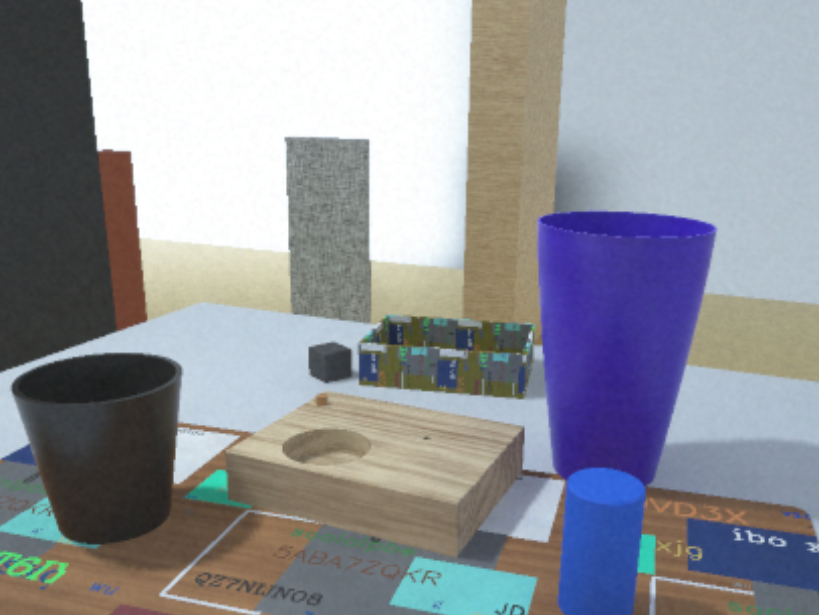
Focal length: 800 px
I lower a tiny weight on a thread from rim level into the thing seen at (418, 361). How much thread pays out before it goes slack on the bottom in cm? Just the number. 3
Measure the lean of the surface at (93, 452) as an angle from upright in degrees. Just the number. 9
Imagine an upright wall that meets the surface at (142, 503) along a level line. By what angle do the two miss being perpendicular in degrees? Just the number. 81
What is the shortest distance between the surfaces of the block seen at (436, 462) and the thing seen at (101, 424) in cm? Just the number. 3
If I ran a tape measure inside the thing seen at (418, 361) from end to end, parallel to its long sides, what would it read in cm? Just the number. 13
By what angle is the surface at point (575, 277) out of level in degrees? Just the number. 85
